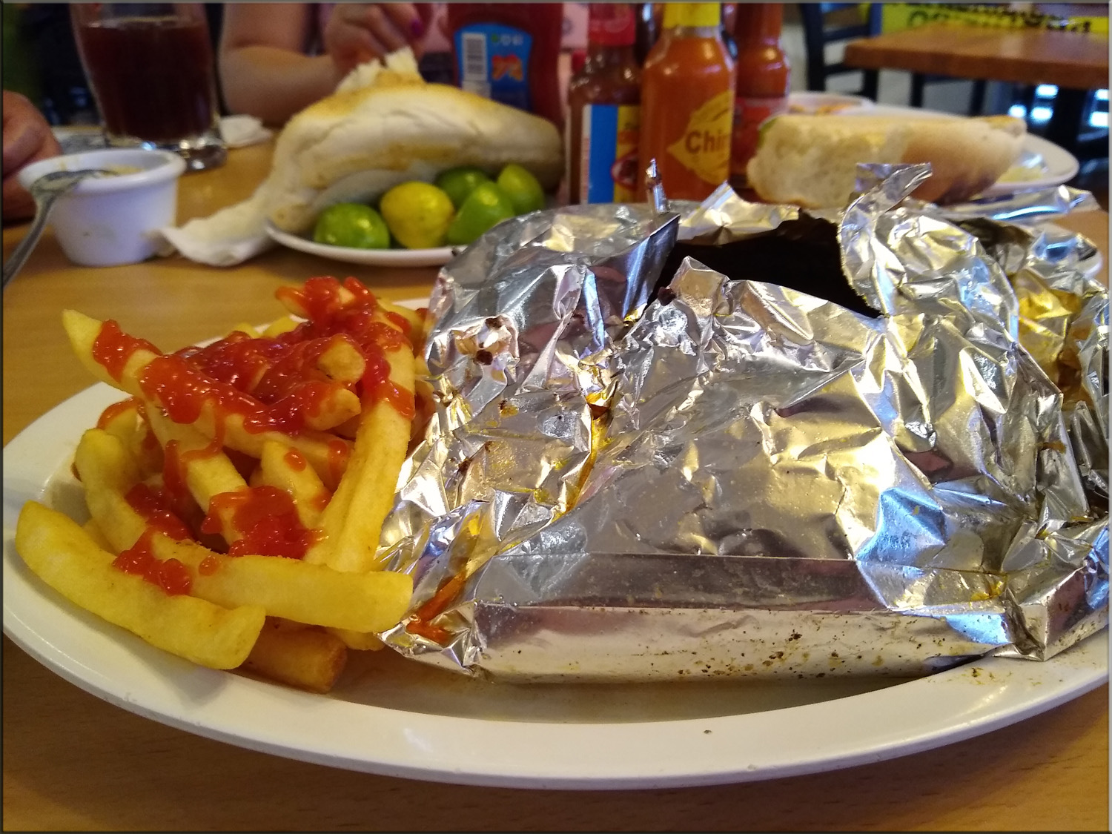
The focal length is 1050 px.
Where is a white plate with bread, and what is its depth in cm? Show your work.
Location: (901, 138)
Opposite edges: (749, 160), (1072, 156)
Size in pixels = √((1072 - 749)² + (160 - 156)²) = 323 px
Physical size ≈ 15.1 cm
Distance = focal length × physical size / size in pixels = 1050 × 15.1 / 323 = 49.1 cm
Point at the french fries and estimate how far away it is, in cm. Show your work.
Location: (242, 485)
Opposite edges: (133, 629), (386, 305)
Size in pixels = √((386 - 133)² + (629 - 305)²) = 411 px
Physical size ≈ 11.2 cm
Distance = focal length × physical size / size in pixels = 1050 × 11.2 / 411 = 28.6 cm
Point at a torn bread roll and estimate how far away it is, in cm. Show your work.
Location: (369, 156)
Opposite edges: (162, 229), (536, 116)
Size in pixels = √((536 - 162)² + (229 - 116)²) = 391 px
Physical size ≈ 18.6 cm
Distance = focal length × physical size / size in pixels = 1050 × 18.6 / 391 = 49.9 cm
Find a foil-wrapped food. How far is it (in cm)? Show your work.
Location: (758, 444)
Opposite edges: (402, 482), (1103, 405)
Size in pixels = √((1103 - 402)² + (482 - 405)²) = 705 px
Physical size ≈ 19.1 cm
Distance = focal length × physical size / size in pixels = 1050 × 19.1 / 705 = 28.4 cm
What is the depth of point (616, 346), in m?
0.307
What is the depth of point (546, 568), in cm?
26.9
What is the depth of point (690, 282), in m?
0.308
